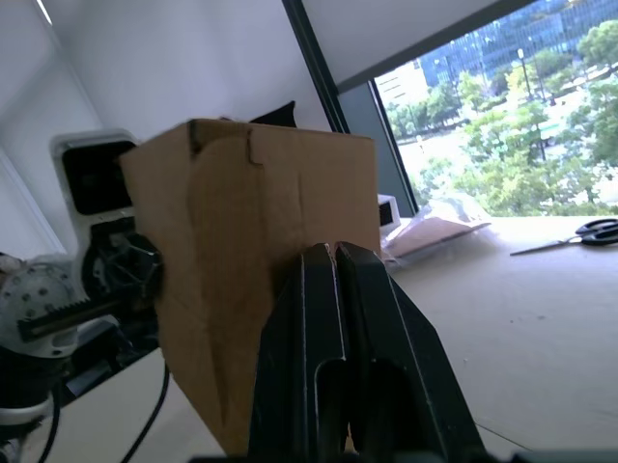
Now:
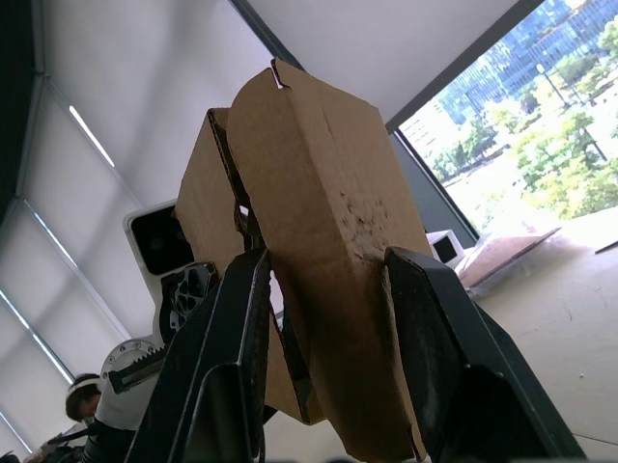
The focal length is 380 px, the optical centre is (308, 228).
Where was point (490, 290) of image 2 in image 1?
[413, 264]
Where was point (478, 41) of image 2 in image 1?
[475, 12]
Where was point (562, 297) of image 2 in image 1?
[471, 287]
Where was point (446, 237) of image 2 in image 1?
[388, 203]
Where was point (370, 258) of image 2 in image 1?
moved
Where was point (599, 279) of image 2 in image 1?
[506, 279]
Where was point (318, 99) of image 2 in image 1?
moved
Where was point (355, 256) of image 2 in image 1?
moved
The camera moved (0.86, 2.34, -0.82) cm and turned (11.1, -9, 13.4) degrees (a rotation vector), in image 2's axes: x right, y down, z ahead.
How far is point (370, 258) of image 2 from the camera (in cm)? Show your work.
Same point in image 1: it moved, so can't triangulate
Depth by eye ≈ 9.4 cm
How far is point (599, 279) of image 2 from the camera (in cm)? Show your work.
Same point in image 1: (506, 279)
Lens distortion: small
Without the rotation = (506, 279) rotated by (-11.1, 9, -13.4) degrees = (615, 303)
Shift in y = 303 - 279 = 24 px
Pixels from centre = 303 - 228 = 75 px
Depth = (focal length · move down - pixels from centre · move ahead) / shift = (380 · 2.34 - 75 · (-0.82)) / 24 = (889.2 - (-61.5)) / 24 = 950.7 / 24 = 39.6 cm
